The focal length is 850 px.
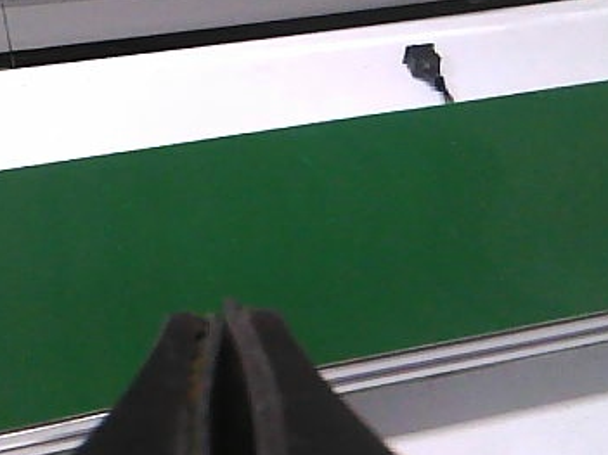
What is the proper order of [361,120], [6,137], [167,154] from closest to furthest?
[167,154], [361,120], [6,137]

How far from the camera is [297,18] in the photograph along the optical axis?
0.65 m

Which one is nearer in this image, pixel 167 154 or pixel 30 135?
pixel 167 154

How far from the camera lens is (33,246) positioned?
1.292 feet

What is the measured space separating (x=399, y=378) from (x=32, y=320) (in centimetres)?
16.3

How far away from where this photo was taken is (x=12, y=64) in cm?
59.8

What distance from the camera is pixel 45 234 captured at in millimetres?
399

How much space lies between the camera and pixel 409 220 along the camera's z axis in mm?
424

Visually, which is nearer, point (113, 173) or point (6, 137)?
point (113, 173)

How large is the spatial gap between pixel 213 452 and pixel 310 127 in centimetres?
37.8

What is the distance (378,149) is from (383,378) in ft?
0.43

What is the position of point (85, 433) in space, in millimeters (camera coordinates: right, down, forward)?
(-87, 82, 339)

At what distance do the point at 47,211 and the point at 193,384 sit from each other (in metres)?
0.33

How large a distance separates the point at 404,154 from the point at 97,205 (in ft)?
0.53

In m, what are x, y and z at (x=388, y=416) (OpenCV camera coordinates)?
(0.041, 0.092, 0.433)

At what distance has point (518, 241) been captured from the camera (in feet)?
1.38

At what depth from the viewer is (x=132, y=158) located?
0.44 metres

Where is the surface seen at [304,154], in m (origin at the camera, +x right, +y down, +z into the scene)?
(0.000, -0.039, 0.450)

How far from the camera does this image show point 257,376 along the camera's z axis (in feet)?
0.33

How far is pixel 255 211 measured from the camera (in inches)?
16.55

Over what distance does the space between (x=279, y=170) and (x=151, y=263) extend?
0.292 feet

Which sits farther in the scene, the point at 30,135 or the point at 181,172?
the point at 30,135

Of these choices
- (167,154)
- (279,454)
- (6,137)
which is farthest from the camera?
(6,137)
